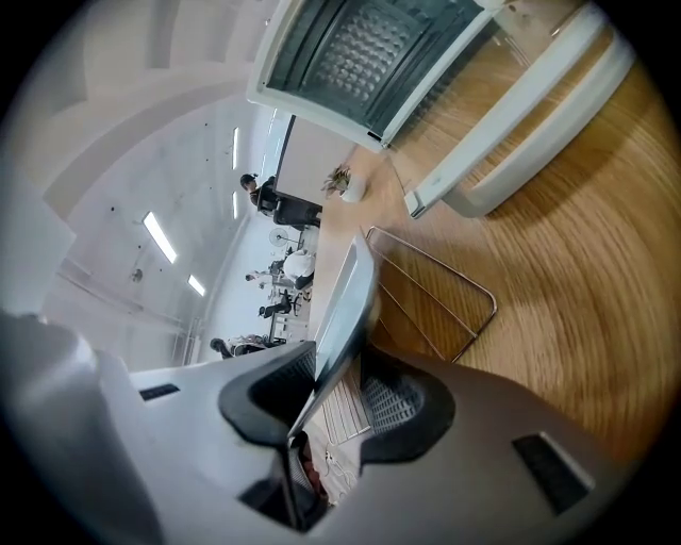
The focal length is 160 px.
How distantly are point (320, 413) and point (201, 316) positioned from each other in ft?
17.83

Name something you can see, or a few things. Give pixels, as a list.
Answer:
- wire rack (436,286)

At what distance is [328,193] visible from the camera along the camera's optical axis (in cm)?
31.9

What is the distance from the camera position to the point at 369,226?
0.27 metres

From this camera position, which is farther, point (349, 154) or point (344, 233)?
point (349, 154)

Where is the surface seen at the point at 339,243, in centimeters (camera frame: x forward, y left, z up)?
(38.7, -0.1, 5.4)

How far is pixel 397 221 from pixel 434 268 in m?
0.09

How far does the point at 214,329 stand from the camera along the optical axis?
3.69 meters

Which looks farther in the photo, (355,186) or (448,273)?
(355,186)

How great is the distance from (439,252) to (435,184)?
0.07m

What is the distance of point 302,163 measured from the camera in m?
0.57

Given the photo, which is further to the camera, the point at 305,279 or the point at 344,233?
the point at 305,279

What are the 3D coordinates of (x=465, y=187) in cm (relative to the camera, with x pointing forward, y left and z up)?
(11.9, -11.8, 7.2)

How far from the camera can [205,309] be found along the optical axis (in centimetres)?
384.9

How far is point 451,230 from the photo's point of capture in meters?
0.13

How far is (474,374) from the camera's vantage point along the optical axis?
5.0cm

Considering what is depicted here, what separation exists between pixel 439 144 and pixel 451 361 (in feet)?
0.76

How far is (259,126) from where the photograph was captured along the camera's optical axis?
3.08m
